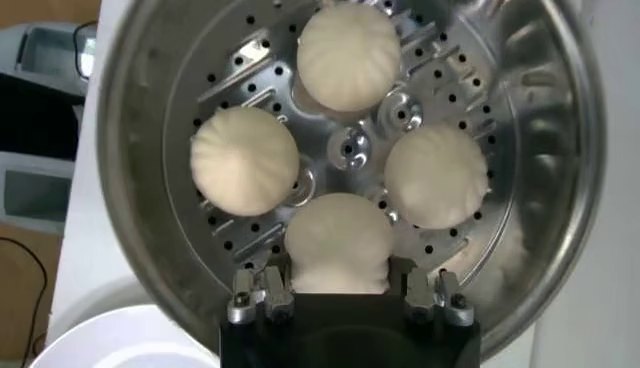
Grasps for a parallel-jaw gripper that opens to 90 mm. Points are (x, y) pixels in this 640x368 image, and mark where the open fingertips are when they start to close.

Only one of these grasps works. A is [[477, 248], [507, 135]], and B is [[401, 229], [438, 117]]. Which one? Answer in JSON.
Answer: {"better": "B", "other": "misses"}

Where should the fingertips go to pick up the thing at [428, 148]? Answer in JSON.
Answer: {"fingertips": [[427, 115], [433, 236]]}

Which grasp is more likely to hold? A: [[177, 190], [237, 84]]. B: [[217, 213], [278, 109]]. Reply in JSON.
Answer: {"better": "B", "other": "slips"}

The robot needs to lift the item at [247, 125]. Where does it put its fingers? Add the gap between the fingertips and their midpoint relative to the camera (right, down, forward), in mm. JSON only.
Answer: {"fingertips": [[230, 222], [270, 101]], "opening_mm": 90, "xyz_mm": [-52, -16, 231]}

